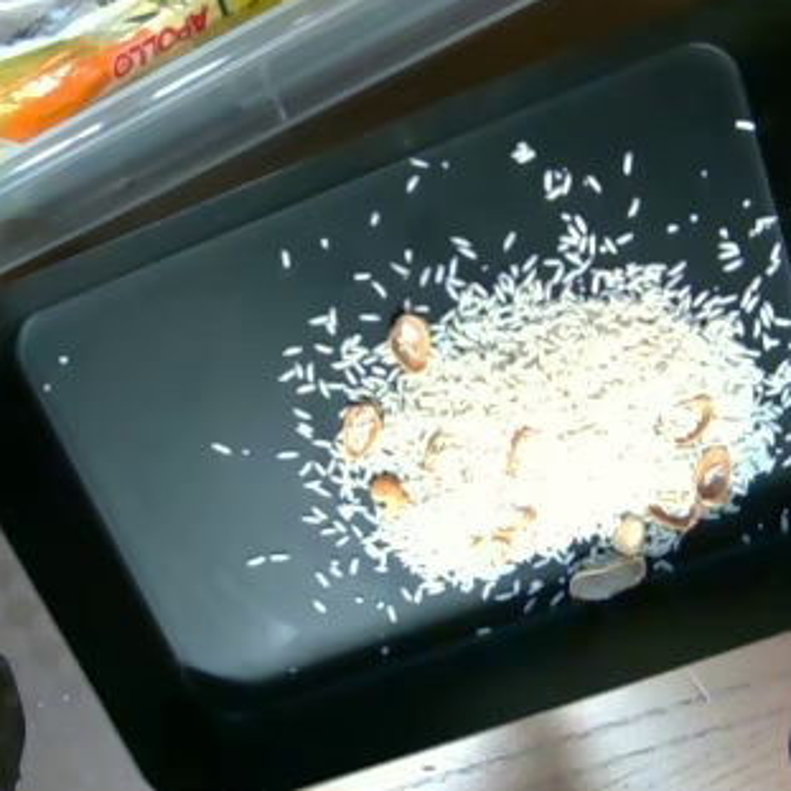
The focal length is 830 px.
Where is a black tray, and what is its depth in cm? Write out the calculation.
Location: (103, 370)
Edge pixels: (353, 145), (577, 699)
Span in the image = √((577 - 353)² + (699 - 145)²) = 598 px
Physical span ≈ 19.5 cm
Distance = focal length · physical span / span in the image = 830 · 19.5 / 598 = 27.1 cm
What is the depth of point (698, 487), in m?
0.284
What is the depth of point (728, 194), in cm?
25.8
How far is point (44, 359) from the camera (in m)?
0.277
